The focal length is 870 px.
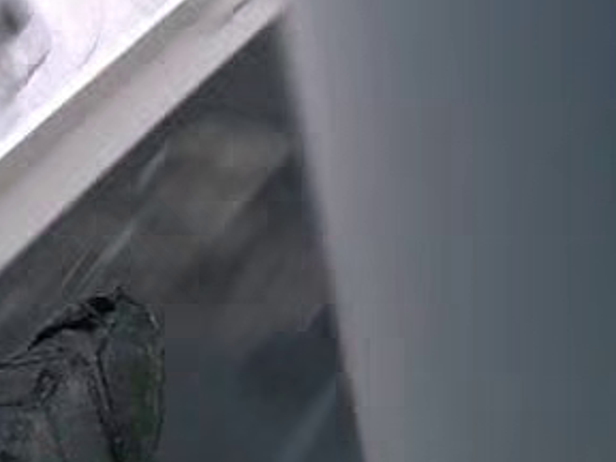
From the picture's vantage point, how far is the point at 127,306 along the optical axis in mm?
102

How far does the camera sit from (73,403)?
0.276 ft

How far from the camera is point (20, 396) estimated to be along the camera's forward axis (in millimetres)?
81

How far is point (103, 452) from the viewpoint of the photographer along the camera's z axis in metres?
0.087

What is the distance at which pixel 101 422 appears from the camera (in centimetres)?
8.8

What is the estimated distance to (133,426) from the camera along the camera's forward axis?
94mm
